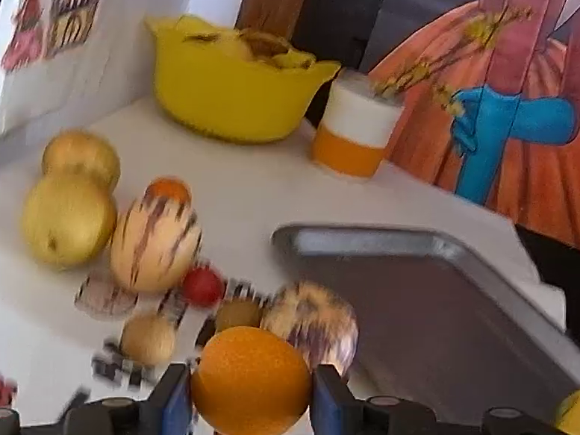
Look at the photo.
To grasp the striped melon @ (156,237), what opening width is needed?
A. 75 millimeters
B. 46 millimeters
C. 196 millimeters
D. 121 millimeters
B. 46 millimeters
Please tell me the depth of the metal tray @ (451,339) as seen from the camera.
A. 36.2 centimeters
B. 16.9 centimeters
A. 36.2 centimeters
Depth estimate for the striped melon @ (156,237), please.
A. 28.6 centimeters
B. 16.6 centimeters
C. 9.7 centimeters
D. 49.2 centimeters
A. 28.6 centimeters
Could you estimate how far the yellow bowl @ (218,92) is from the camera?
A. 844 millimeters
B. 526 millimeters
B. 526 millimeters
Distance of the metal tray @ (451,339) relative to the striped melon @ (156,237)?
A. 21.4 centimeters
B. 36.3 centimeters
A. 21.4 centimeters
